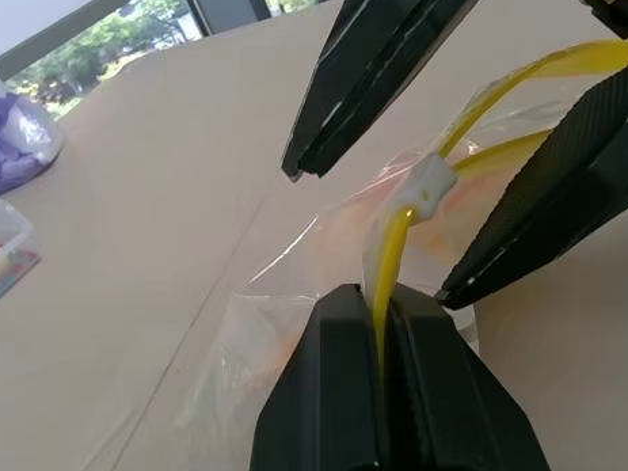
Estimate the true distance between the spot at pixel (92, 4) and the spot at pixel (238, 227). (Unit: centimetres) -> about 69.7 centimetres
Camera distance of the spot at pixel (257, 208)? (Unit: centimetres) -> about 32.0 centimetres
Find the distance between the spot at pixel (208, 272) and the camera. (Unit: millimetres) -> about 287 millimetres
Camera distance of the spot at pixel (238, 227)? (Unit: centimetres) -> about 31.2 centimetres
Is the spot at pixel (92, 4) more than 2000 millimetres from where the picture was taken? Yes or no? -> no
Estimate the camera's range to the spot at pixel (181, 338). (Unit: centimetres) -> about 25.3 centimetres
